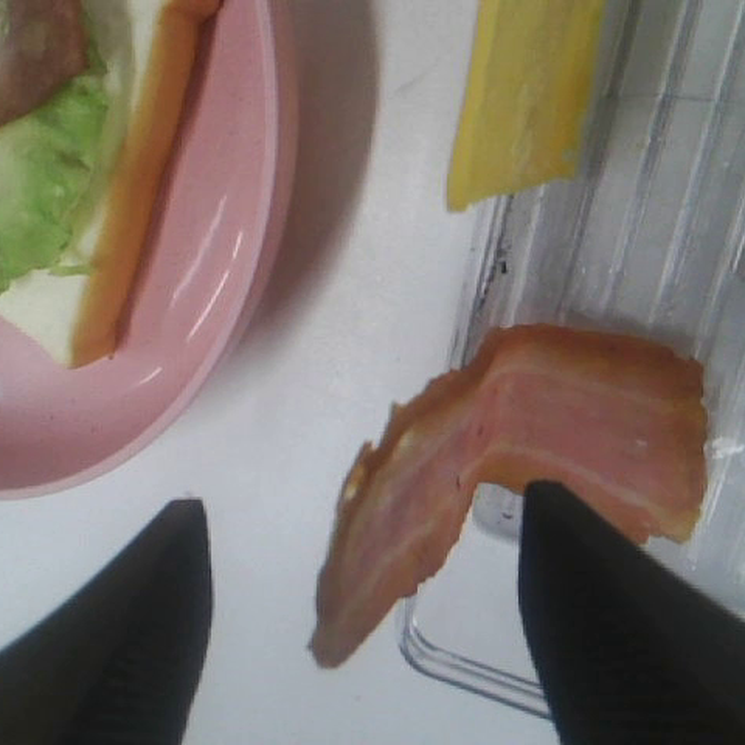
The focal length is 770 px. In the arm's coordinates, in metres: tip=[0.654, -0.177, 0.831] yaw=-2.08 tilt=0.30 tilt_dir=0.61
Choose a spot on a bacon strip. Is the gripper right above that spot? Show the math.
Bacon strip: pixel (593, 412)
Going straight down, the gripper lands at: (353, 546)
Gap right in the picture ~ 0.038 m
Gap up in the picture ~ 0.005 m
Picture right, in the arm's axes = (cos(yaw), sin(yaw)) = (cos(-2.08), sin(-2.08)) = (-0.487, -0.873)
Picture up, in the arm's axes = (-sin(yaw), cos(yaw)) = (0.873, -0.487)
Move = gap right * picture right + gap up * picture up = 0.038 * (-0.487, -0.873) + 0.005 * (0.873, -0.487) = (-0.014, -0.036) m
Target = tip + move = (0.654, -0.177) + (-0.014, -0.036) = (0.640, -0.213) m
Length of the move = sqrt((-0.014)**2 + (-0.036)**2) = 0.039 m
Lined up (within 0.02 m)? 0.039 >= 0.02, so no
